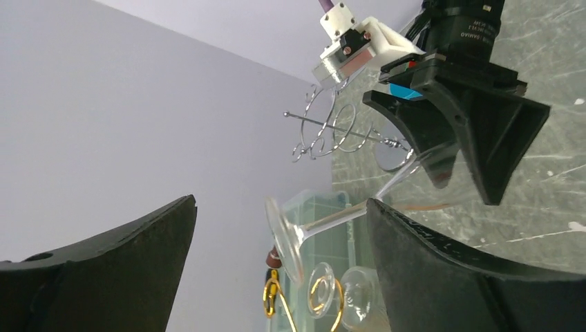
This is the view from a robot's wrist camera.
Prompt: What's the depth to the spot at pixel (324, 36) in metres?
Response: 0.916

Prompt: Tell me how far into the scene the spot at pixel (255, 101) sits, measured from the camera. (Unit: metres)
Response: 0.959

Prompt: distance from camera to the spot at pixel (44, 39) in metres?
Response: 0.736

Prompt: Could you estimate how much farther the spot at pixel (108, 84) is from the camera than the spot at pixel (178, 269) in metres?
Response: 0.641

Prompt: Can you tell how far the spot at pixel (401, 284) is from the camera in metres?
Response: 0.101

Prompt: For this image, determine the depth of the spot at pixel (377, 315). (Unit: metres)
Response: 0.300

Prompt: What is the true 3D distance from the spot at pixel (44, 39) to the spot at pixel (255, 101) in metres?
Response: 0.558

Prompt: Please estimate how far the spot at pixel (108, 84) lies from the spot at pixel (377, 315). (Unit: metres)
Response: 0.819

